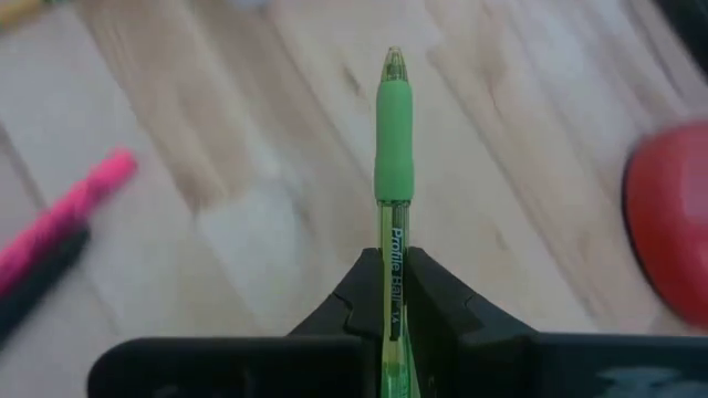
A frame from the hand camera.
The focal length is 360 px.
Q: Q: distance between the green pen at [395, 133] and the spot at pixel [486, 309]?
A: About 5.3 cm
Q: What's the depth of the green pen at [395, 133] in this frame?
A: About 10.1 cm
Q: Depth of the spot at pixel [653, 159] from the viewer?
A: About 23.2 cm
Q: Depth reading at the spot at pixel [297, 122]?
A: About 17.8 cm
